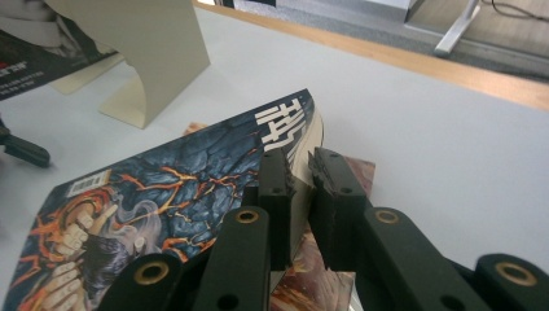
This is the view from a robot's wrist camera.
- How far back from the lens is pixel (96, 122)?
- Roughly 34.2cm.
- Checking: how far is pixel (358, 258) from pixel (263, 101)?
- Somewhere around 27.8cm.
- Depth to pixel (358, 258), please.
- The camera is 7.6cm from pixel (358, 258).
